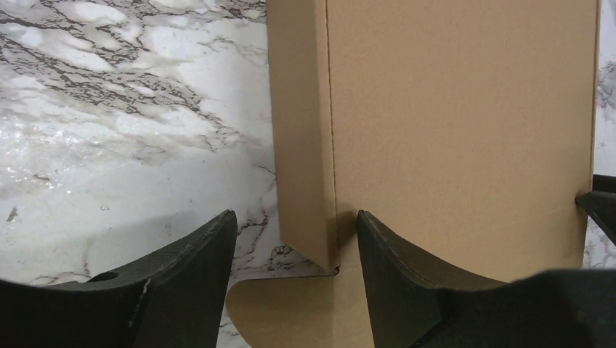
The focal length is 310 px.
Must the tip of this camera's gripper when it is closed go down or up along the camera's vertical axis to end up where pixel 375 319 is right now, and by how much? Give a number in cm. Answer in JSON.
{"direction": "down", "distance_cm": 2.9}

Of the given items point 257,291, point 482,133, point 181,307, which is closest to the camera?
point 181,307

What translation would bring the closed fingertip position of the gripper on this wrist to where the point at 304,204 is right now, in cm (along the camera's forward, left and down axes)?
(1.1, -0.4, -0.5)

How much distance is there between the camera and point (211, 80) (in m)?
0.175

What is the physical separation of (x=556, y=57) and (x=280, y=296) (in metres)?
0.251

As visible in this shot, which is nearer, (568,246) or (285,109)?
(285,109)

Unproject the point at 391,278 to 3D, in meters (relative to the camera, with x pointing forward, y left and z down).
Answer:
(0.085, -0.022, 0.027)

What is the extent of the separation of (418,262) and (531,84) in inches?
7.72

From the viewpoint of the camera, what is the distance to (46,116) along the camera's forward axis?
0.142m

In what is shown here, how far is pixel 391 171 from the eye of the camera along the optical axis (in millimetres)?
159

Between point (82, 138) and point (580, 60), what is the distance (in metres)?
0.336

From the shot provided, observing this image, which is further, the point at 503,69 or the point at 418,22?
the point at 503,69

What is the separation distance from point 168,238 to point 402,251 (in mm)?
130

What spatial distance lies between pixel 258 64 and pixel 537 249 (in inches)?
9.29

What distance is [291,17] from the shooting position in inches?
6.09

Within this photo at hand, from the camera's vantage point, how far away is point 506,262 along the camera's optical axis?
21.2 cm

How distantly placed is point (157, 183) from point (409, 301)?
5.59 inches

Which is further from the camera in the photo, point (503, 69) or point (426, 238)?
point (503, 69)

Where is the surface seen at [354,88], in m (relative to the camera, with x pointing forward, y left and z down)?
(0.145, -0.020, -0.041)

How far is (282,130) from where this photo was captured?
17.7 centimetres

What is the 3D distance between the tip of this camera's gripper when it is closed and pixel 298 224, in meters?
0.022

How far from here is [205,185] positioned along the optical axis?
17.7 cm

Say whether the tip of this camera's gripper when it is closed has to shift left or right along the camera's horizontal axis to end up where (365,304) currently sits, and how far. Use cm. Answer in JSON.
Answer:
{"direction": "right", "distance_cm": 3.4}

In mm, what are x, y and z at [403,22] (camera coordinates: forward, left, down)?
(156, -46, -77)

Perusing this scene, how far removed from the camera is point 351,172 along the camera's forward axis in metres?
0.147

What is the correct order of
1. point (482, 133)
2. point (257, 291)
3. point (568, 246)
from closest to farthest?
point (257, 291), point (482, 133), point (568, 246)

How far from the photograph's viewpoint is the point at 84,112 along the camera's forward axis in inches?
5.87
